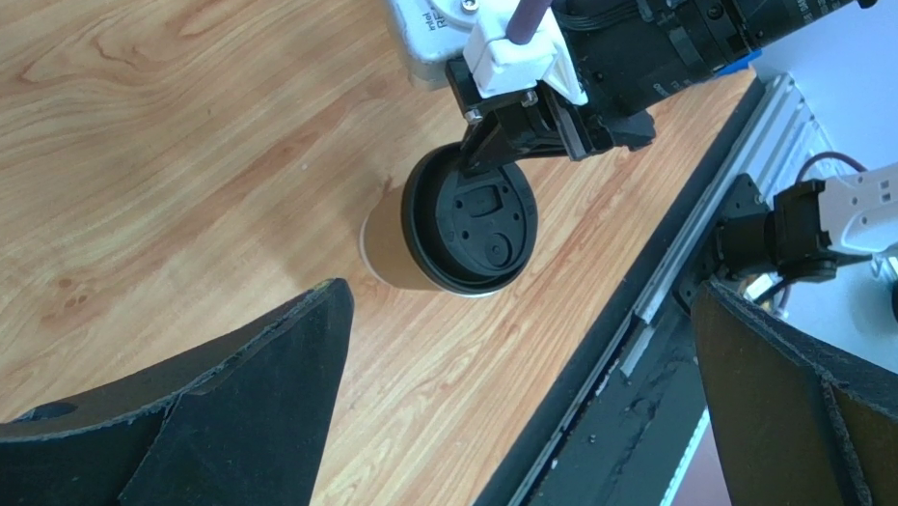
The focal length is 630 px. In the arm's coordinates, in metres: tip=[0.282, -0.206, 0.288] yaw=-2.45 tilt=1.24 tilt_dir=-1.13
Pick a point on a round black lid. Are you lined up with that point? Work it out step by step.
Round black lid: at (471, 211)
Going straight down, the gripper lands at: (245, 355)
Gap right in the picture: about 0.085 m
Gap up in the picture: about 0.078 m
Picture right, in the arm's axes = (cos(yaw), sin(yaw)) = (cos(-2.45), sin(-2.45)) = (-0.770, -0.638)
Picture up, in the arm's axes = (-sin(yaw), cos(yaw)) = (0.638, -0.770)
Move = gap right * picture right + gap up * picture up = 0.085 * (-0.770, -0.638) + 0.078 * (0.638, -0.770) = (-0.016, -0.114) m
Goal = tip + move = (0.282, -0.206) + (-0.016, -0.114) = (0.266, -0.320) m
Distance to move = sqrt((-0.016)^2 + (-0.114)^2) = 0.115 m
Lined up (within 0.02 m)? 0.115 >= 0.02, so no
